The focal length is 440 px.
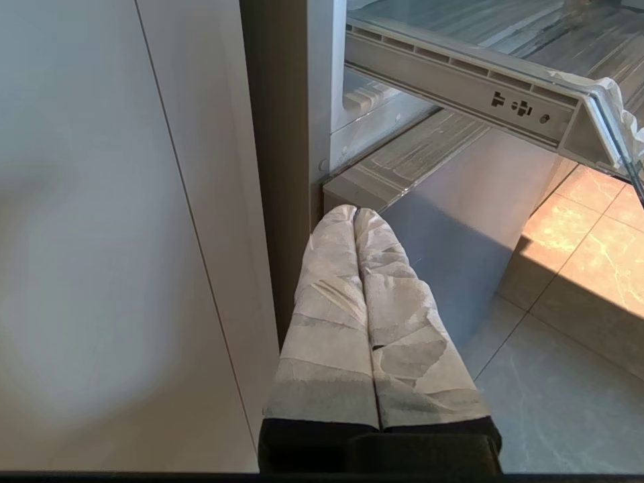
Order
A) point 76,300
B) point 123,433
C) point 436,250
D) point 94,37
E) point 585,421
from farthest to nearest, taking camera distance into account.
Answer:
point 585,421 > point 436,250 > point 123,433 > point 76,300 > point 94,37

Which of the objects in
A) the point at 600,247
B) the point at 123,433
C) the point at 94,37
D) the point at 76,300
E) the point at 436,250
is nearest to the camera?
the point at 94,37

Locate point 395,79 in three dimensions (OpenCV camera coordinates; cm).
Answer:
(6.2, -13.8, 37.5)

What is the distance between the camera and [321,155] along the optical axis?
0.386 m

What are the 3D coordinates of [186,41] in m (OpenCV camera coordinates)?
(-0.080, -0.118, 0.256)

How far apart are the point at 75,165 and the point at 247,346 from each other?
0.310 meters

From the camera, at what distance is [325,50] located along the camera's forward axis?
0.325 metres

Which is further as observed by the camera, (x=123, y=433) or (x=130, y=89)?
(x=123, y=433)

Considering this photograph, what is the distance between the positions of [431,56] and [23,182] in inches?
11.59

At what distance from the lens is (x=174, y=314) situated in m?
0.374

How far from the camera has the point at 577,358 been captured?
1.177 m

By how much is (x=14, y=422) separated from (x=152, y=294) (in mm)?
127

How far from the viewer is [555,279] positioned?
1.368 metres

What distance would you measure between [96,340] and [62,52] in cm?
20.5

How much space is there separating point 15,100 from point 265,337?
0.378 m

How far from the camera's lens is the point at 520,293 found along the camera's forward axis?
4.355 ft

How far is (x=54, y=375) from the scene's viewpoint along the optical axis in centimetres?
30.9

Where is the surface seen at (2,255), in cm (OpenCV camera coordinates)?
(-17.7, 0.8, 23.8)

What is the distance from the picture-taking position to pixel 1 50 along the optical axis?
0.627 ft

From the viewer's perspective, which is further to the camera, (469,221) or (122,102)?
(469,221)

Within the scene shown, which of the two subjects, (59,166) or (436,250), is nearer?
(59,166)

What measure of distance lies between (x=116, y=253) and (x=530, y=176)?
682mm

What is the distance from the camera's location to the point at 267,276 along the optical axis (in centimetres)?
45.9
